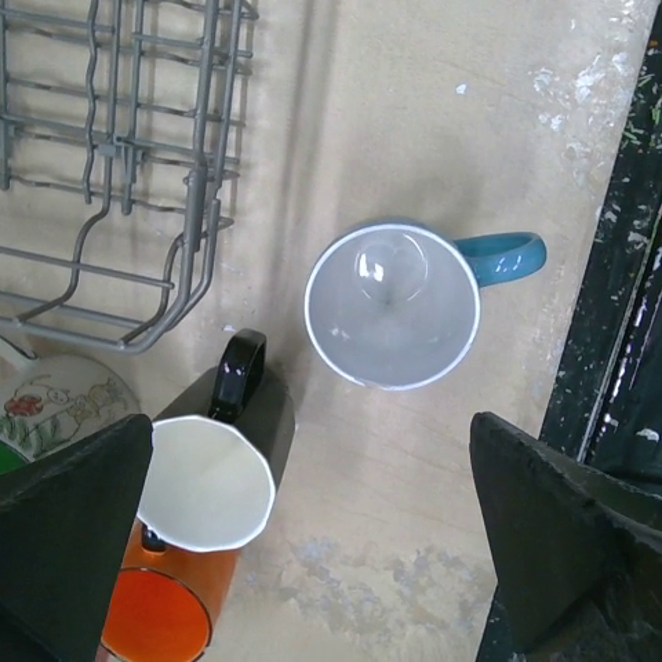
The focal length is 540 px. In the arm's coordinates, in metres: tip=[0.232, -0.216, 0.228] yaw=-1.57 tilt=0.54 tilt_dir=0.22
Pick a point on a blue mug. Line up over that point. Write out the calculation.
Blue mug: at (392, 293)
Spot straight below the gripper: (366, 277)
Error right in the picture ~ 0.017 m
Error up in the picture ~ -0.010 m
Picture right, in the arm's axes = (cos(yaw), sin(yaw)) = (cos(-1.57), sin(-1.57)) = (0.001, -1.000)
Picture up, in the arm's axes = (-sin(yaw), cos(yaw)) = (1.000, 0.001)
Move = error right * picture right + error up * picture up = 0.017 * (0.001, -1.000) + (-0.010) * (1.000, 0.001) = (-0.010, -0.017) m
Target = tip + move = (0.232, -0.216) + (-0.010, -0.017) = (0.222, -0.233) m
Length of the move = sqrt((-0.010)**2 + (-0.017)**2) = 0.01972 m
Already lined up (within 0.02 m)? 0.01972 < 0.02, so yes
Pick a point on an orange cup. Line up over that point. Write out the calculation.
Orange cup: at (171, 589)
Spot straight below the gripper: (366, 277)
Error right in the picture ~ -0.117 m
Error up in the picture ~ -0.193 m
Picture right, in the arm's axes = (cos(yaw), sin(yaw)) = (cos(-1.57), sin(-1.57)) = (0.001, -1.000)
Picture up, in the arm's axes = (-sin(yaw), cos(yaw)) = (1.000, 0.001)
Move = error right * picture right + error up * picture up = -0.117 * (0.001, -1.000) + (-0.193) * (1.000, 0.001) = (-0.193, 0.117) m
Target = tip + move = (0.232, -0.216) + (-0.193, 0.117) = (0.039, -0.099) m
Length of the move = sqrt((-0.193)**2 + 0.117**2) = 0.226 m
Already lined up (within 0.02 m)? 0.226 >= 0.02, so no
